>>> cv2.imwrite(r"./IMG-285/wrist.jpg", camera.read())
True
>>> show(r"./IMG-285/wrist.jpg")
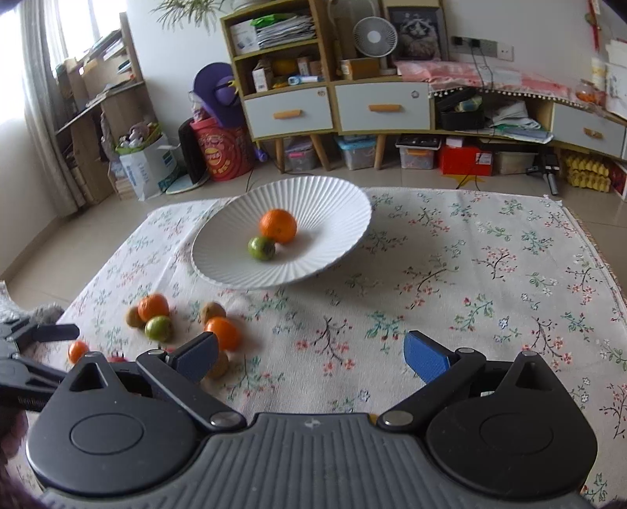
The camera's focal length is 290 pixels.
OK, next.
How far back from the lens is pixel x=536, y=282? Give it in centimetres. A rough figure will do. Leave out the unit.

24

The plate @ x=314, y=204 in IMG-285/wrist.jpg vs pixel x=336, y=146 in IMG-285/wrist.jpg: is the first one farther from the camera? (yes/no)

No

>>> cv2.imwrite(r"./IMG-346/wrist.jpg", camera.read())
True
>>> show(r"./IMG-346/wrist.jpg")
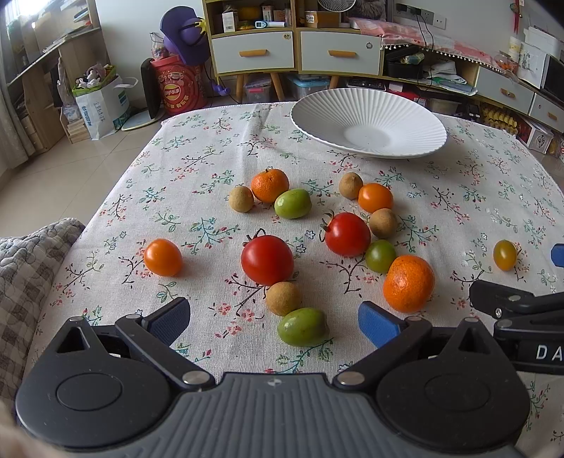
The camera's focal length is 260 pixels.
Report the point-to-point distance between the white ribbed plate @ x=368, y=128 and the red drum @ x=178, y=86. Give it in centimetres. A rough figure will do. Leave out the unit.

117

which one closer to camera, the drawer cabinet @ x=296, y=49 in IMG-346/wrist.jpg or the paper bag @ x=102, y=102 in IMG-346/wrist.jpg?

drawer cabinet

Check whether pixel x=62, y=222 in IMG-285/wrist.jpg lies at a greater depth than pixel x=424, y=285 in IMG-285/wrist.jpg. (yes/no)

Yes

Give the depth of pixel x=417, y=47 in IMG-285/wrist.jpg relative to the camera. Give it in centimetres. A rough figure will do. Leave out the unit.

95

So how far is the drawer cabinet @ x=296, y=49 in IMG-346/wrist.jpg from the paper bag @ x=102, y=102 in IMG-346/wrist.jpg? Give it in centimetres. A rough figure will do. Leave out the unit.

106

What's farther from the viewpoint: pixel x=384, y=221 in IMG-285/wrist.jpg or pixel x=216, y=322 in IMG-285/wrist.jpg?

pixel x=384, y=221 in IMG-285/wrist.jpg

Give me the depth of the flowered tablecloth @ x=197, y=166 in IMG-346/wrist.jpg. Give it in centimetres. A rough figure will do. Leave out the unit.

33

